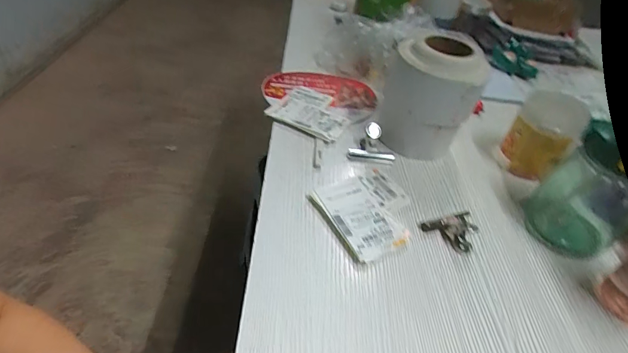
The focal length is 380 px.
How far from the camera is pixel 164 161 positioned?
152.9 cm

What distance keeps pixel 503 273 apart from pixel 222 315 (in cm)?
82.0

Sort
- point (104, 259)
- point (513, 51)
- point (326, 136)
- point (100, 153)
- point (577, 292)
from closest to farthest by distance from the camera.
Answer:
point (577, 292) < point (326, 136) < point (513, 51) < point (104, 259) < point (100, 153)

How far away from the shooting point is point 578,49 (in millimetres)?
1009

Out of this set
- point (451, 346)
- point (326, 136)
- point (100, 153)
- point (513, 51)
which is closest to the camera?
point (451, 346)

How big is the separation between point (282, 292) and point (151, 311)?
80.8cm

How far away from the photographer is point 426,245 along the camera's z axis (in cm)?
50.9

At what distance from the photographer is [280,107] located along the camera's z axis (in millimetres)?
693

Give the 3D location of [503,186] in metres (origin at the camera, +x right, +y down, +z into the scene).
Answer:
(0.314, 0.016, 0.630)

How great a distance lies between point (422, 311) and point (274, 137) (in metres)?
0.35

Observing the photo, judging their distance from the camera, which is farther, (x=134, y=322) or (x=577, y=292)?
(x=134, y=322)

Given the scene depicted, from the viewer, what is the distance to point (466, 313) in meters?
0.45

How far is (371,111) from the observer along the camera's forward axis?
2.423ft

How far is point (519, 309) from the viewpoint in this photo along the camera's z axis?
0.46 metres

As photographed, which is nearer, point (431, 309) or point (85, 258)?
point (431, 309)

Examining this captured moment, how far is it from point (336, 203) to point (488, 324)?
0.24 metres

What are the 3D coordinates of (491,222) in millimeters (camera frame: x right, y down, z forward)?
(262, 68, 564)

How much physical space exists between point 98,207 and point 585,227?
4.597 feet

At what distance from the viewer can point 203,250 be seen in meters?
1.19

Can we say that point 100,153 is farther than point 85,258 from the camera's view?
Yes

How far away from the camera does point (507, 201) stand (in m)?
0.60

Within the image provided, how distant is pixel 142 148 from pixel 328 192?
125.9 centimetres

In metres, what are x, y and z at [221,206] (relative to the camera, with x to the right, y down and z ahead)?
(-0.332, 0.106, 1.372)
